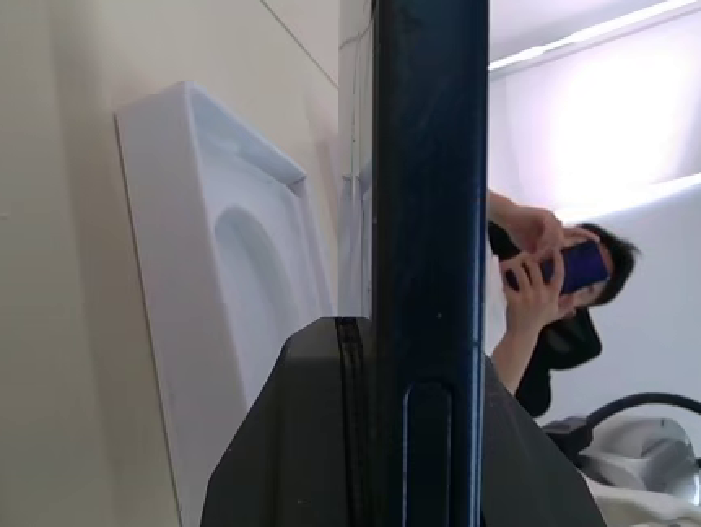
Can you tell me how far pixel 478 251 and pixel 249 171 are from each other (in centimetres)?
20.0

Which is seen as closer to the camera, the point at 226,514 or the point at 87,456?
the point at 226,514

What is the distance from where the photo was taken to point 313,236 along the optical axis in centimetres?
30.3

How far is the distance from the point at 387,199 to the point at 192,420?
0.393 feet

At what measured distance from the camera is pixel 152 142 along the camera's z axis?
6.77 inches

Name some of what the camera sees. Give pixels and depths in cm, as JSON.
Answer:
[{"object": "person", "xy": [548, 277], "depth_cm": 93.6}, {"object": "phone", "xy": [433, 130], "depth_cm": 5.8}]

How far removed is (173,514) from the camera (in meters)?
0.15

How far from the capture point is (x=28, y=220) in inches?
4.97

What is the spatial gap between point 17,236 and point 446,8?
99 millimetres

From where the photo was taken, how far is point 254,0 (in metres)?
0.33

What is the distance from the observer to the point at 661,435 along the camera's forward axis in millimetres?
255

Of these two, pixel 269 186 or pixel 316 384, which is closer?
pixel 316 384

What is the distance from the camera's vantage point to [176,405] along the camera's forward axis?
159 millimetres

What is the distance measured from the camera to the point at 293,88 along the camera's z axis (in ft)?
1.16

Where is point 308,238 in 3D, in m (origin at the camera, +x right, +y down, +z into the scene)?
(-0.020, -0.012, 0.302)

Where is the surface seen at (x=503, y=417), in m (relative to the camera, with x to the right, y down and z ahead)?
(0.017, 0.017, 0.072)

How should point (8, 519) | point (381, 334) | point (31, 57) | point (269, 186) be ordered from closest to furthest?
point (381, 334) → point (8, 519) → point (31, 57) → point (269, 186)

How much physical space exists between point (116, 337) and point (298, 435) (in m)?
0.09
